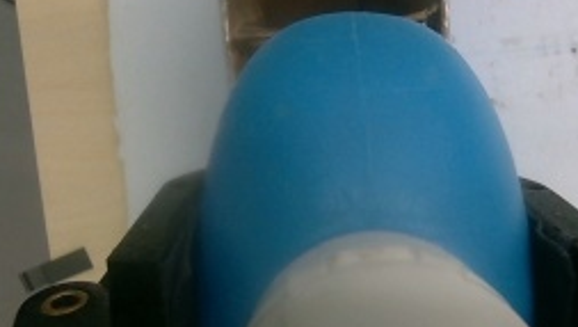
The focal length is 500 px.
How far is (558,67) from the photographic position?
38.7 centimetres

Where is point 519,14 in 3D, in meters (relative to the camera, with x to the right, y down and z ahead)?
(0.182, -0.117, 0.386)

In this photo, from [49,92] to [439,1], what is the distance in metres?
0.354

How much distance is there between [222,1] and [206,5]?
18.4 centimetres

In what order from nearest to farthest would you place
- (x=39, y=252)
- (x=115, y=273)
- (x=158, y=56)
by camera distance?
1. (x=115, y=273)
2. (x=158, y=56)
3. (x=39, y=252)

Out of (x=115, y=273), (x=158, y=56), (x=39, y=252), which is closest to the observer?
(x=115, y=273)

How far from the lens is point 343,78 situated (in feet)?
0.281

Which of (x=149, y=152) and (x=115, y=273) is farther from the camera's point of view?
(x=149, y=152)

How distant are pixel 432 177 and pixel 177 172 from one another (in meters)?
0.364

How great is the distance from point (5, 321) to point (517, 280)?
1.364m

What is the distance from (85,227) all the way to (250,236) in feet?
1.355

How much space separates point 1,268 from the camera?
1178 mm

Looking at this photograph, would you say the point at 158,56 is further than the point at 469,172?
Yes

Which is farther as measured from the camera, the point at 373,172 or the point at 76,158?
the point at 76,158

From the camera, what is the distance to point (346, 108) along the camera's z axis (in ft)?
0.269

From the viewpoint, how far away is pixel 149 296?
74 millimetres

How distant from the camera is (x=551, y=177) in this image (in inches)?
15.49

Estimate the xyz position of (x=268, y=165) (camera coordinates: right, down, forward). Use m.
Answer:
(-0.003, 0.000, 0.081)

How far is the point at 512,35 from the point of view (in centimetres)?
38.8

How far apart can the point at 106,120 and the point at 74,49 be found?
0.067 metres

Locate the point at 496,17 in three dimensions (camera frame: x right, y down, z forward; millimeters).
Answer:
(164, -115, 387)

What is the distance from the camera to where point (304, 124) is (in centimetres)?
8.2

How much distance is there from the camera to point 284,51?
94mm
